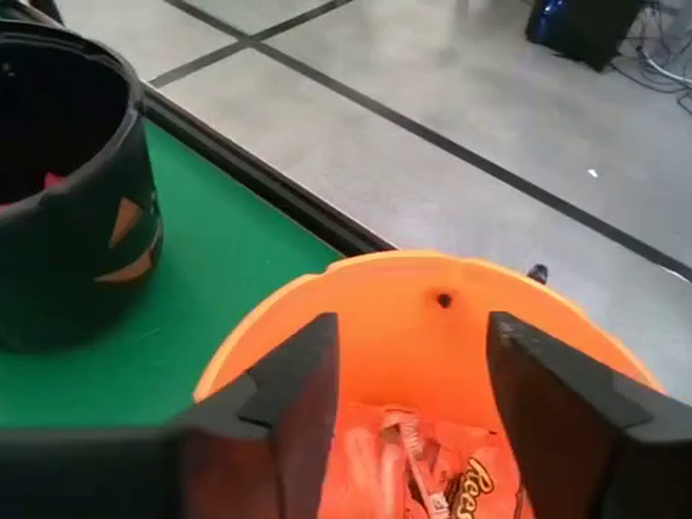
Q1. Under 36 centimetres from the camera, the orange basket at x=400, y=267? True or false?
A1. True

Q2. Is point x=320, y=84 at less than 300 centimetres from the camera? True or false?
A2. True

Q3. I'd like to know the distance between point x=562, y=404 and point x=268, y=42. Give it in centimeters. No need to be exact. Don't use digits.
A3. Two hundred forty centimetres

Q4. For this image, determine the depth of point x=562, y=404. Give it in centimeters. No need to be exact. Don't use digits.
A4. Seven centimetres

Q5. Give me the range from the camera to point x=268, y=42. Give it in centimeters. No need to be exact. Don't use digits.
A5. Two hundred nineteen centimetres

Q6. If you measured from the camera, would point x=271, y=49 or point x=609, y=277 be closer?
A6. Point x=609, y=277

